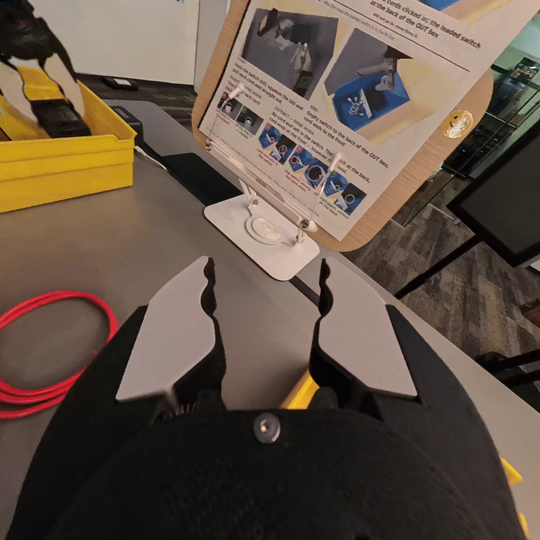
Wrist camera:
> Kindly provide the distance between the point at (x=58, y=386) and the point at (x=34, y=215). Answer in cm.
I'd say 26.4 cm.
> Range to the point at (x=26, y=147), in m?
I'd estimate 0.278 m.
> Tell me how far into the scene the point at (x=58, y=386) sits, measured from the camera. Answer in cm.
Depth: 21.8 cm.
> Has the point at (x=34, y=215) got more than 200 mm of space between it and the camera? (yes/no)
yes
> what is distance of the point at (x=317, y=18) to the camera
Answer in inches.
It's roughly 10.4 in from the lens.
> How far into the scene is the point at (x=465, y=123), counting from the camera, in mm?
Around 228 mm.
